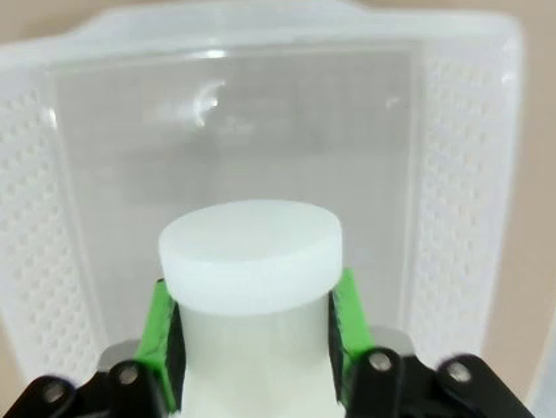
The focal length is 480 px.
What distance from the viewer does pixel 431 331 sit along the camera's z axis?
0.820 feet

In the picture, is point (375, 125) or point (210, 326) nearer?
point (210, 326)

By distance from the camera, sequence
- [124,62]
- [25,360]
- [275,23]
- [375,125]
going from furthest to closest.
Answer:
1. [375,125]
2. [124,62]
3. [25,360]
4. [275,23]

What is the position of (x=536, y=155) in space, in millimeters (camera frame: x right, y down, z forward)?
(150, -30, 248)

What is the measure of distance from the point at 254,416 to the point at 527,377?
0.278 metres

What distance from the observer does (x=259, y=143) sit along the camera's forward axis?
0.765 feet

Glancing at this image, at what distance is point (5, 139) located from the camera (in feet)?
0.584

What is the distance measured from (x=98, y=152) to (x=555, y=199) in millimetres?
262

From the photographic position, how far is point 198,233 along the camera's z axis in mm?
134

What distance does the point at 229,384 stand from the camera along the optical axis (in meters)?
0.129

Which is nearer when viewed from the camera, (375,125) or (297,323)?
(297,323)

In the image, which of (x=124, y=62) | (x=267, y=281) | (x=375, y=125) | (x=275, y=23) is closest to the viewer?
(x=267, y=281)

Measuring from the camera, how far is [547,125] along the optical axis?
242mm

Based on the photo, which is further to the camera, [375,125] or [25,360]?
[375,125]

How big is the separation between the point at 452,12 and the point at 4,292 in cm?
24.5

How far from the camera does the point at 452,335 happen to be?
0.721ft

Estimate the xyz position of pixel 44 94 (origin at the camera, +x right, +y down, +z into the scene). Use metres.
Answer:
(-0.114, -0.056, 0.210)

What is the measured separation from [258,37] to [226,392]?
10.9 centimetres

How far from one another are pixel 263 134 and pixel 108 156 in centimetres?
7.8

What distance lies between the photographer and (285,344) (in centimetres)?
12.6

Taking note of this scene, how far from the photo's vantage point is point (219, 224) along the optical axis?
0.137 meters

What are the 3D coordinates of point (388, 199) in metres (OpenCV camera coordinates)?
(0.059, -0.005, 0.250)

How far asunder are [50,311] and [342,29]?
0.184 metres
